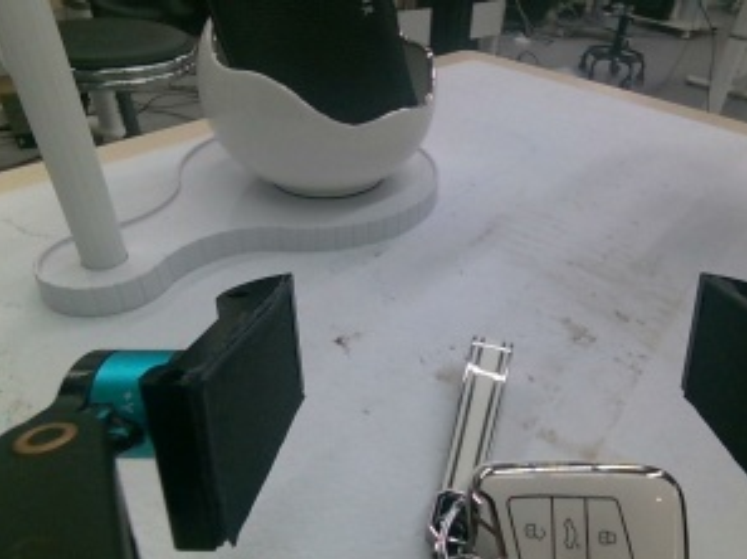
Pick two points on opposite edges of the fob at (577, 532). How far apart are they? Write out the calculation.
Physical size ≈ 6.2 cm
Edges: (476, 532), (685, 532)
Size in the image = 685 − 476 = 209 px
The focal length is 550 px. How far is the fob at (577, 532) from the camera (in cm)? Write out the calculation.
Depth = focal length × physical size / size in the image = 550 × 6.2 / 209 = 16.3 cm
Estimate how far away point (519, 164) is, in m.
0.43
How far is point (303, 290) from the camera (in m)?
0.28
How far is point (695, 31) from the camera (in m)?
3.36
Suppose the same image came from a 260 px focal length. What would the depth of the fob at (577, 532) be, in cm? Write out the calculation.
Depth = focal length × physical size / size in the image = 260 × 6.2 / 209 = 7.7 cm
